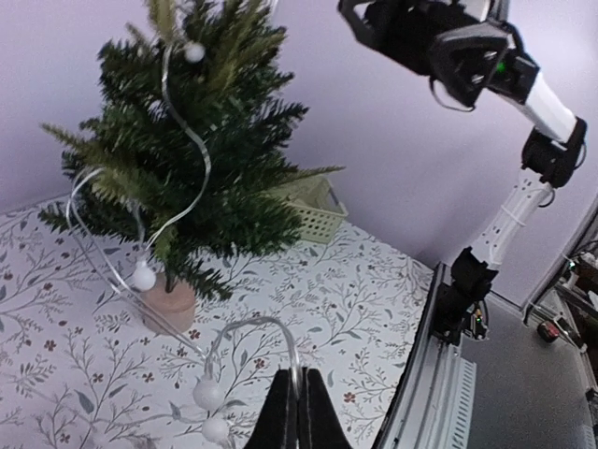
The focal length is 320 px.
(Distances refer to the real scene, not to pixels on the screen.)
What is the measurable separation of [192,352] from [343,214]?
16.98 inches

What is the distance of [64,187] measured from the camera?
557mm

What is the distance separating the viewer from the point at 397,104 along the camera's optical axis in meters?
0.746

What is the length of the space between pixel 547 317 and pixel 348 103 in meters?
0.861

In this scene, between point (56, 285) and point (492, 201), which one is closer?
point (56, 285)

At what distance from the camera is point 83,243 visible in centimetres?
46.0

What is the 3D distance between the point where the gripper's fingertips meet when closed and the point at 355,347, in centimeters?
41.3

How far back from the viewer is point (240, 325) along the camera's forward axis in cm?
42.1

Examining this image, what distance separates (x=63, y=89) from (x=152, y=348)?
1.618 ft

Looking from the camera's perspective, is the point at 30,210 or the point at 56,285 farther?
the point at 30,210

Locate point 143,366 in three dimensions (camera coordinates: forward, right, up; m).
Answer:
(0.330, -0.186, -0.178)

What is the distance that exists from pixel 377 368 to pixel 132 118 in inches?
17.93

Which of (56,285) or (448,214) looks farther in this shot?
(448,214)

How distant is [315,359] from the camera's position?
428 millimetres

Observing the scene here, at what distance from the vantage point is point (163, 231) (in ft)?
0.716

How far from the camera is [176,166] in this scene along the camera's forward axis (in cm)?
25.0

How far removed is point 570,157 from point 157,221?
58.3 cm

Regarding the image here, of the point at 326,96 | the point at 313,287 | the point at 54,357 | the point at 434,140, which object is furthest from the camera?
the point at 326,96

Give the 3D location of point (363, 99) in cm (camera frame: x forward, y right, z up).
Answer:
(78.6, 17.6, 31.6)

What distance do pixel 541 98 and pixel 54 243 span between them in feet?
2.542

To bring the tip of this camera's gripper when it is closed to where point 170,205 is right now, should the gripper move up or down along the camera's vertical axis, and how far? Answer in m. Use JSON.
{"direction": "up", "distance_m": 0.063}

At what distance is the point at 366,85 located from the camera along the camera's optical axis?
76.8 cm

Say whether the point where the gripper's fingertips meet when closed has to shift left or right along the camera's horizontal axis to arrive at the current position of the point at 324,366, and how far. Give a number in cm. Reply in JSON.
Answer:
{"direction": "right", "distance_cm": 4.0}

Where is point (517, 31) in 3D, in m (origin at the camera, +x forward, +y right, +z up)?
(0.246, 0.240, 0.205)

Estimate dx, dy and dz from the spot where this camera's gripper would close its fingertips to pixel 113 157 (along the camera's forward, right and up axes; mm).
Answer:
(117, -138, 99)

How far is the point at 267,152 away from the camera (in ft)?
1.009

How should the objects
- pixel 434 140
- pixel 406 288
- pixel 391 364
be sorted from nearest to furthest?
pixel 391 364 < pixel 406 288 < pixel 434 140
